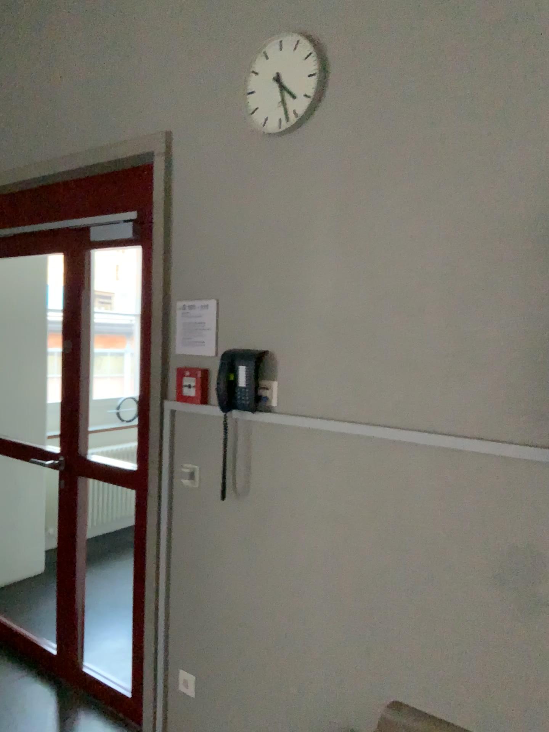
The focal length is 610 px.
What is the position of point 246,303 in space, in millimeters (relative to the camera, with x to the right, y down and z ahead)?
(-97, -195, 2170)

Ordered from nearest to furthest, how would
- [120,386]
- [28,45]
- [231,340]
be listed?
[231,340] < [28,45] < [120,386]

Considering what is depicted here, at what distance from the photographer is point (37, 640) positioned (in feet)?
10.2

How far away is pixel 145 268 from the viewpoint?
2451 mm

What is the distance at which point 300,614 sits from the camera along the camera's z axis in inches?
80.5

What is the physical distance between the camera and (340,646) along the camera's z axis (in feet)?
6.39

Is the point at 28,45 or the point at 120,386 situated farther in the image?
the point at 120,386

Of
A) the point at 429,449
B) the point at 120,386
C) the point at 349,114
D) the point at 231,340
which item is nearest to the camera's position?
the point at 429,449

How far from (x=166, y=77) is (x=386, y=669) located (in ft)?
7.37

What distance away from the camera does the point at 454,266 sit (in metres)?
1.70

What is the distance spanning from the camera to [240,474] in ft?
7.23

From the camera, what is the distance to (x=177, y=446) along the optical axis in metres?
2.39

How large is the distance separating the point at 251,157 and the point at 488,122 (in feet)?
2.73

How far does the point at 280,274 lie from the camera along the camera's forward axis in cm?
207

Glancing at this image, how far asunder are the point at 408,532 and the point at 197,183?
145cm

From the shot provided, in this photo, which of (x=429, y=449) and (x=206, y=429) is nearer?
(x=429, y=449)

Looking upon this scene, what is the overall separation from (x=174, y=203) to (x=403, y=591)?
5.28 ft

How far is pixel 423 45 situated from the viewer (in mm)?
1741

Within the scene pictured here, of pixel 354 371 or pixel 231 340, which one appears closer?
pixel 354 371

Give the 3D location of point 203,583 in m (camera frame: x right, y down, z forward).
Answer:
(-0.27, 0.86, 2.33)

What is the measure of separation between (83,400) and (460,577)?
75.5 inches

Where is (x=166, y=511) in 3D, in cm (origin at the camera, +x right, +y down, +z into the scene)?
(-43, 61, 244)

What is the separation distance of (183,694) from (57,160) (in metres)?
2.38
